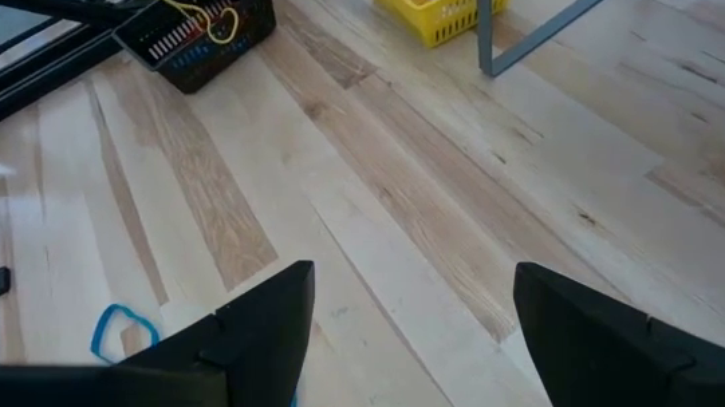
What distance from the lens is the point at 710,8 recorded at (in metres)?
0.354

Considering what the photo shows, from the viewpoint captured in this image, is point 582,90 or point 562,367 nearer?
point 562,367

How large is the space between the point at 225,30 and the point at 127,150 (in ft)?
0.523

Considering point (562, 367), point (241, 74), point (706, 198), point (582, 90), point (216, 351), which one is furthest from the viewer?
point (241, 74)

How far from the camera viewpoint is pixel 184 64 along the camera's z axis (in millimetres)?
438

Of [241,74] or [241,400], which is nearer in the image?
[241,400]

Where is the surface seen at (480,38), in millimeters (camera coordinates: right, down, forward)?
(95, -133, 345)

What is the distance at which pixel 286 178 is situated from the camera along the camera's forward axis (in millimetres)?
376

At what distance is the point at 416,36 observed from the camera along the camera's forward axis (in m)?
0.428

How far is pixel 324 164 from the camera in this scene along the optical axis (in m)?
0.374

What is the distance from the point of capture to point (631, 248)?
0.890ft

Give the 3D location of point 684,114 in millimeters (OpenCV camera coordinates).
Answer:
(237, -66, 311)

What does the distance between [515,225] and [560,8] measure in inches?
9.17

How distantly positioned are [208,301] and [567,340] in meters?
0.300

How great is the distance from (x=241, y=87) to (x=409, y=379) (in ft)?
1.106

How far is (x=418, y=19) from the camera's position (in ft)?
1.244

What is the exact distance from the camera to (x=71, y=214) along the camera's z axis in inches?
16.58

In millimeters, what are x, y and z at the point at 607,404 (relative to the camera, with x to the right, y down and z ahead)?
(40, 33, 69)

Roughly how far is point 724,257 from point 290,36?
1.426 ft

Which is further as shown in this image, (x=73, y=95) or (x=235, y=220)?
(x=73, y=95)

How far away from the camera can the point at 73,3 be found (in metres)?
0.504

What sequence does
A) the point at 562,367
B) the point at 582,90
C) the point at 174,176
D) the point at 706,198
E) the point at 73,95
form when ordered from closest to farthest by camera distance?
the point at 562,367, the point at 706,198, the point at 582,90, the point at 174,176, the point at 73,95

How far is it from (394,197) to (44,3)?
45.9 centimetres
